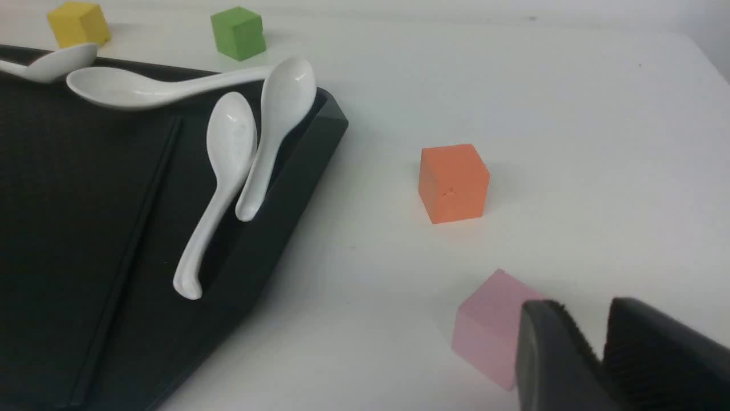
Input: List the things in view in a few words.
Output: White spoons, black tray, colored blocks, dark gripper
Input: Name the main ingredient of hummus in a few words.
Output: Chickpeas
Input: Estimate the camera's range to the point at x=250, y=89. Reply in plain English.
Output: The depth is 16.9 in.
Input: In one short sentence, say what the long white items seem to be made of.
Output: They seem to be made of smooth plastic or ceramic.
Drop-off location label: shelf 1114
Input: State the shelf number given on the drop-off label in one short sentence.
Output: The drop-off label gives shelf 1114.
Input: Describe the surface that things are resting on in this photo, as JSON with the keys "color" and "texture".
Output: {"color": "white", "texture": "smooth"}
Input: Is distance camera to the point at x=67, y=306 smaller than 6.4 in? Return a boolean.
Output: false
